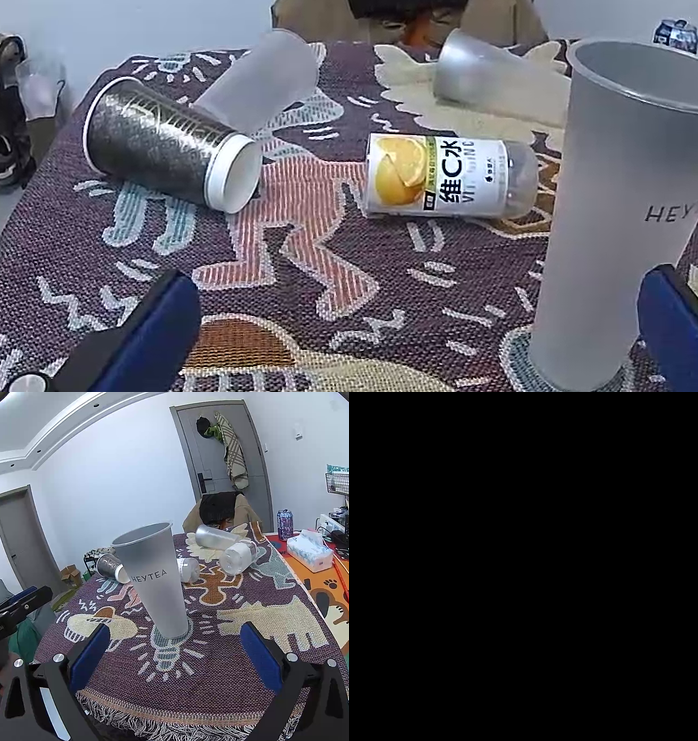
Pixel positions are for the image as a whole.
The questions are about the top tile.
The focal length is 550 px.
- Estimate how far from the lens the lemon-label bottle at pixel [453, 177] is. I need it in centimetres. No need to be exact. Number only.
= 40
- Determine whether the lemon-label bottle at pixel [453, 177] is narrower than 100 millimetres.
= Yes.
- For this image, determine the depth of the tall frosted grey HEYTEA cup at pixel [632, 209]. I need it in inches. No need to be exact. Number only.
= 8
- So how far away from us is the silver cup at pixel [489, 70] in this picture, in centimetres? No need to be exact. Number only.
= 62
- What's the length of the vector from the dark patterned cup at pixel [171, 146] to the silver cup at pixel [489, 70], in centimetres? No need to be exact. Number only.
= 36
